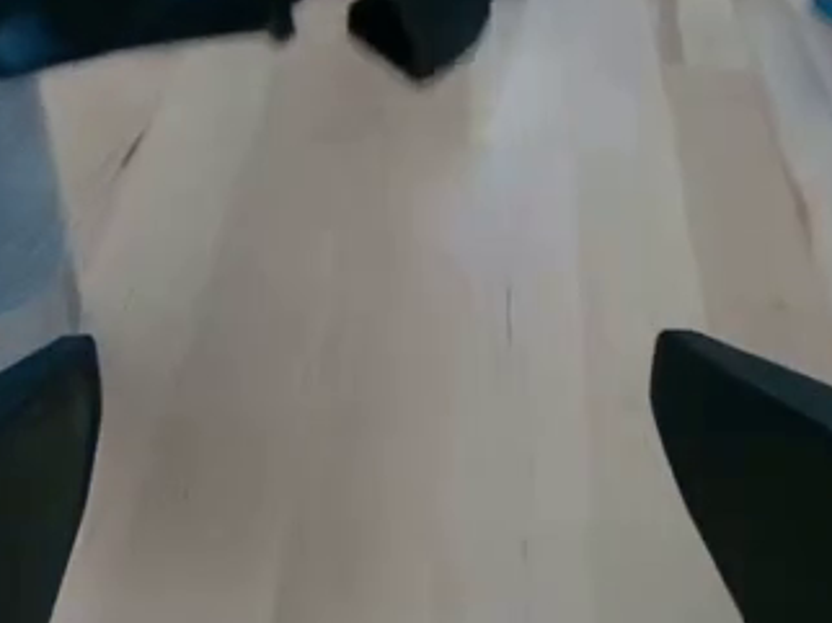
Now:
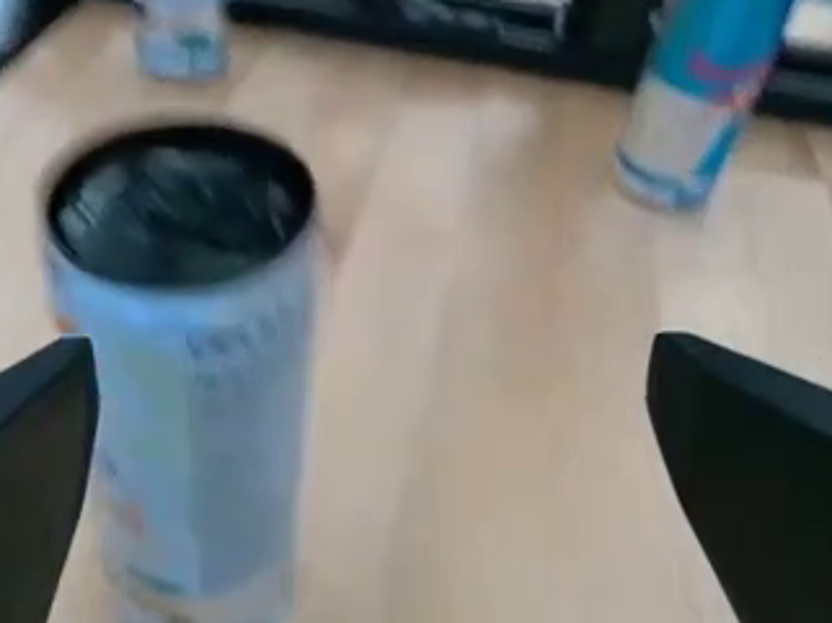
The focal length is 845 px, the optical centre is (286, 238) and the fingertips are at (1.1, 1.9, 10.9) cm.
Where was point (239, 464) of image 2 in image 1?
out of view
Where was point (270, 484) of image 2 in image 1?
[19, 181]
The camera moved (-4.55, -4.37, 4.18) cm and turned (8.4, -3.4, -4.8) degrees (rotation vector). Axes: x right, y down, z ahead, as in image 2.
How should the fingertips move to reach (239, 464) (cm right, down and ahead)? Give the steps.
In image 1: out of view, so can't triangulate
Estimated depth ≈ 18.3 cm
Right of the camera = (x − centre x) × depth ÷ focal length = (239 − 286) × 18.3 ÷ 845 = -1.0 cm
Down from the camera = (y − centre y) × depth ÷ focal length = (464 − 238) × 18.3 ÷ 845 = 4.9 cm
From the fingertips = (right, down, depth) − fingertips = (-1.0, 4.9, 18.3) − (1.1, 1.9, 10.9) = (-2.1, 3.0, 7.4) cm
Between the fingers? no
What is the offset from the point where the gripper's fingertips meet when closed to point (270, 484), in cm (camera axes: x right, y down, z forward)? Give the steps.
In image 1: (19, 181)
Lens distortion: small
Corrected for the turn = (19, 181) rotated by (-8.4, 3.4, 4.8) degrees = (74, 285)
Disparity in y = 285 − 484 = -199 px
Pixels from centre = 285 − 238 = 47 px
Depth = (focal length × move down − pixels from centre × move ahead) ÷ disparity = (845 × (-4.37) − 47 × 4.18) ÷ (-199) = (-3692.65 − 196.46) ÷ (-199) = -3889.11 ÷ (-199) = 19.5 cm
Right of the camera = (x − centre x) × depth ÷ focal length = (270 − 286) × 19.5 ÷ 845 = -0.4 cm
Down from the camera = (y − centre y) × depth ÷ focal length = (484 − 238) × 19.5 ÷ 845 = 5.7 cm
From the fingertips = (right, down, depth) − fingertips = (-0.4, 5.7, 19.5) − (1.1, 1.9, 10.9) = (-1.5, 3.8, 8.6) cm
Between the fingers? no
